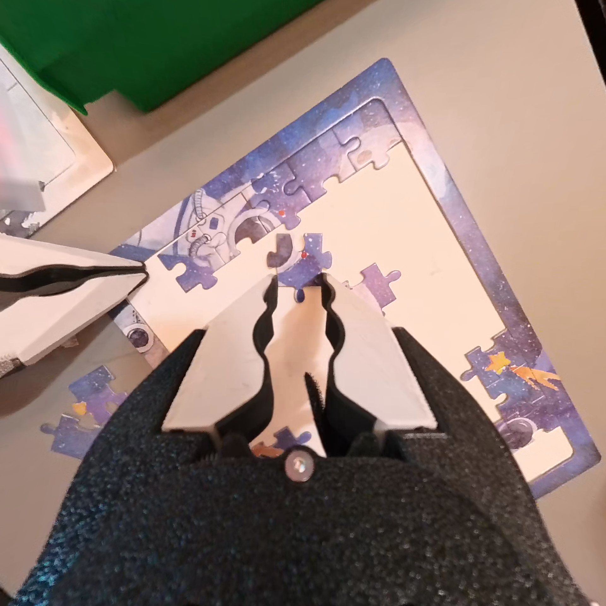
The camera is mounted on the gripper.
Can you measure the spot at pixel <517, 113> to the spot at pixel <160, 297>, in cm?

It comes to 23.7 centimeters.

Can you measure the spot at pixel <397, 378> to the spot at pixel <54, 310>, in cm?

It comes to 14.3 centimeters.

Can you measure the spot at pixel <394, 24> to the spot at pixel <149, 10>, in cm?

It comes to 12.4 centimeters.

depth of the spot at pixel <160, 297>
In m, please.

I'd estimate 0.155 meters.

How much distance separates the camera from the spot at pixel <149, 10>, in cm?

Approximately 9.3 centimeters.

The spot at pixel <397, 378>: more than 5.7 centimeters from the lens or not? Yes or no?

Yes

